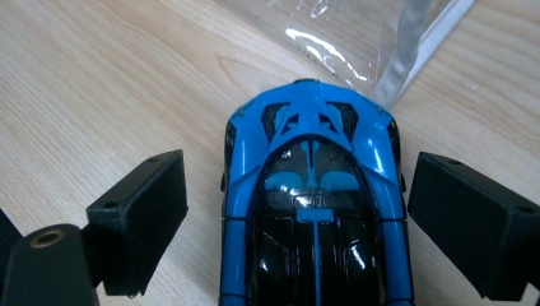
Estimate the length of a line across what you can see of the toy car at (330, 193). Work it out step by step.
Physical size ~ 6.2 cm
Endpoints: (224, 193), (401, 193)
Apparent size = 401 - 224 = 177 px
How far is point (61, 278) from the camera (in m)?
0.048
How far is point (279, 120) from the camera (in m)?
0.112
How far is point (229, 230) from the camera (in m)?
0.097
